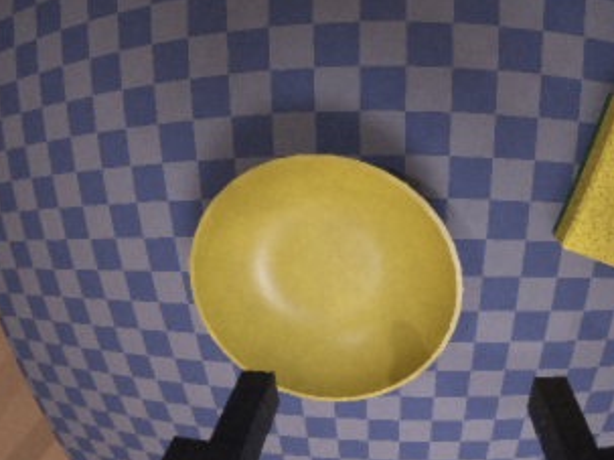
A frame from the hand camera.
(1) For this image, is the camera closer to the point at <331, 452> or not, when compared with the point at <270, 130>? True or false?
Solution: False.
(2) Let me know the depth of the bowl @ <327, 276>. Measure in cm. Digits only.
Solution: 28.4
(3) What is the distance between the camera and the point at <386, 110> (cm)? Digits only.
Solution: 24.4
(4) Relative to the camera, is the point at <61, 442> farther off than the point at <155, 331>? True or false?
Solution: True.
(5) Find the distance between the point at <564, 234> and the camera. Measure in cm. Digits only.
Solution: 22.7
